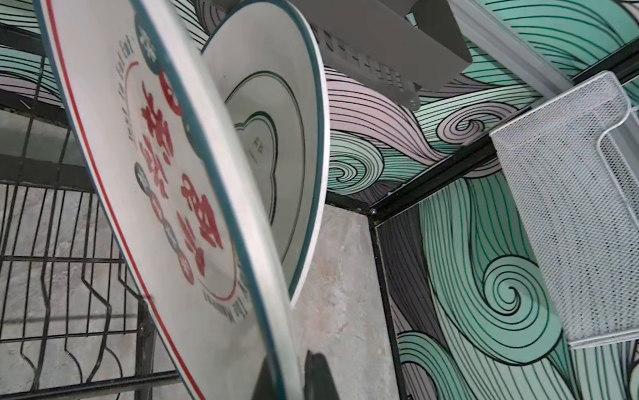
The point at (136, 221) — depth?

about 19.2cm

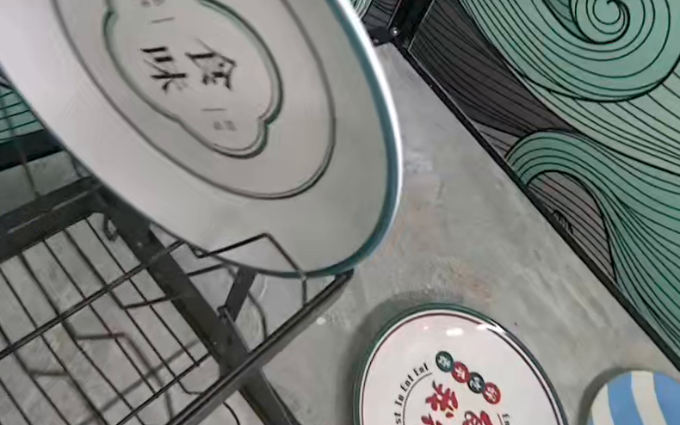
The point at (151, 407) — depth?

about 43.3cm

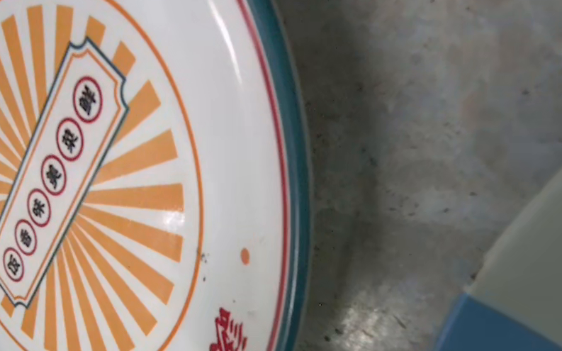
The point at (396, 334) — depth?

about 11.7cm

